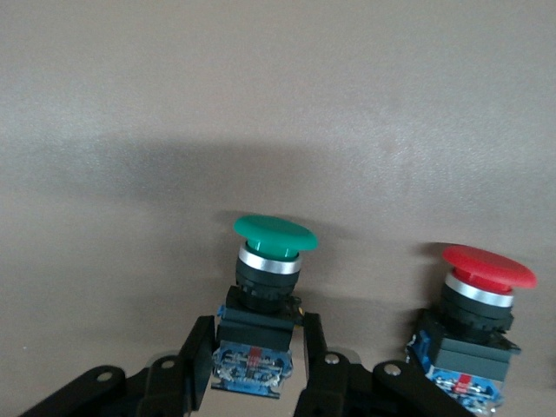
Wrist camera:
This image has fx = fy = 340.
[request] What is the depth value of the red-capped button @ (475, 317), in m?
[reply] 0.150 meters
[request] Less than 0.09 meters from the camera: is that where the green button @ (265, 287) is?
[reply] No
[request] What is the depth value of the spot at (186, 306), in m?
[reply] 0.183 meters
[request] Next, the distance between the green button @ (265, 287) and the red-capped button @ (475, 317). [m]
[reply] 0.095 meters
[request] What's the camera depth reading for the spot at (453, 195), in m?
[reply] 0.167 meters
